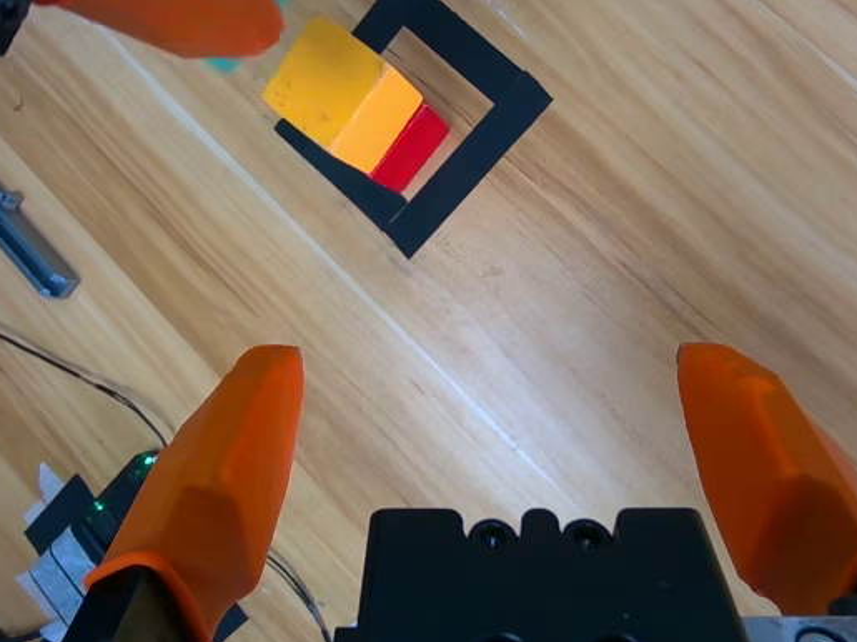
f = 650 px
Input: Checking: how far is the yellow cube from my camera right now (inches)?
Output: The camera is 9.6 inches from the yellow cube.
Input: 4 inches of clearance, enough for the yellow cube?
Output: yes
